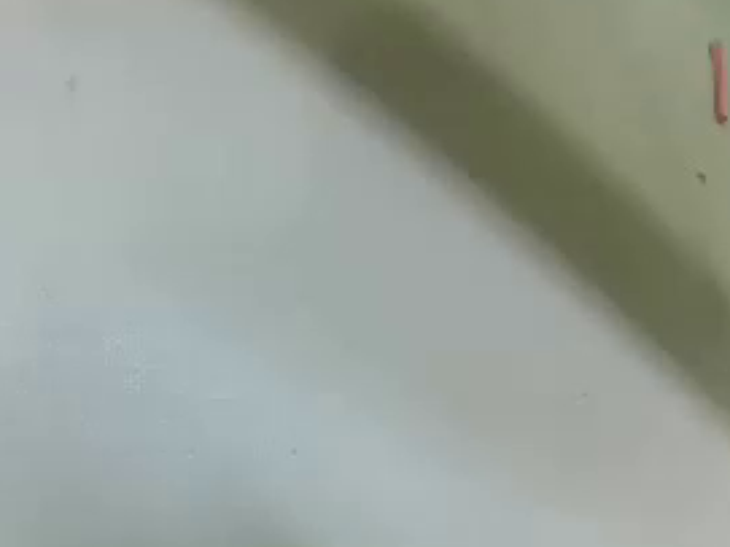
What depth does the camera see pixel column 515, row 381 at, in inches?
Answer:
10.8 inches.
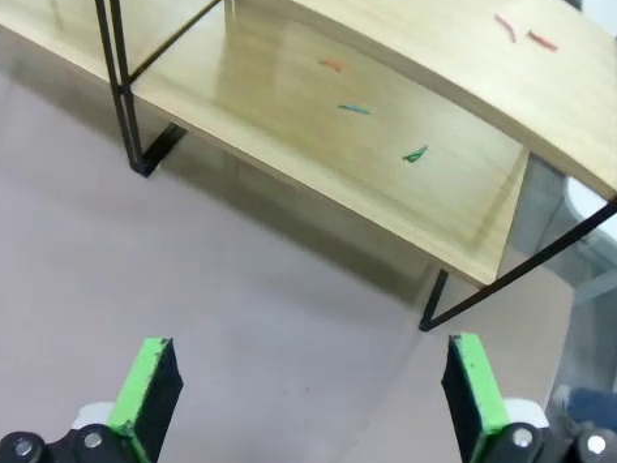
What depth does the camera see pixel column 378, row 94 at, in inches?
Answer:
19.1 inches.
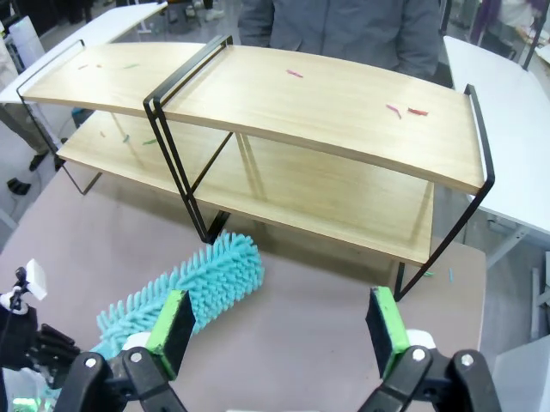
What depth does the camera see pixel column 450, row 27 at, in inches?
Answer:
114.0 inches.
